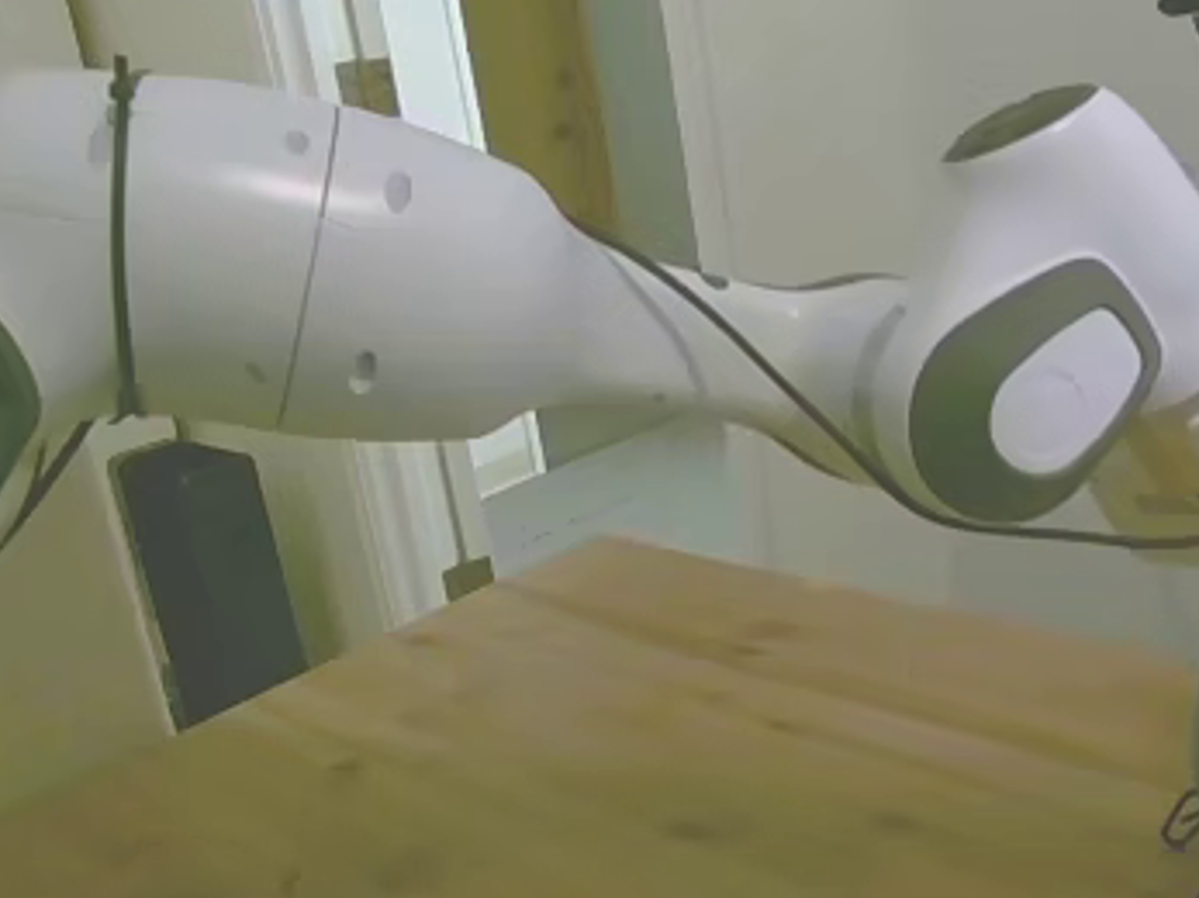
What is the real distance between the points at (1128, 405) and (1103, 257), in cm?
5.8
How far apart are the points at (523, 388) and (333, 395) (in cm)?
6.3
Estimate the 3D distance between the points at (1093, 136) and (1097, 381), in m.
0.09
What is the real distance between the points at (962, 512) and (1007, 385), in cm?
5.5
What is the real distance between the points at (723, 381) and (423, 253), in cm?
19.7
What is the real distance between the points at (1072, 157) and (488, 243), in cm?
22.5
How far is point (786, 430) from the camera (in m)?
0.60
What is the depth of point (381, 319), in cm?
40.7
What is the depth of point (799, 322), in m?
0.60
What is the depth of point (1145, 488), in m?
0.66
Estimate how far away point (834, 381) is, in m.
0.56
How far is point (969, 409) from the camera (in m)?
0.49
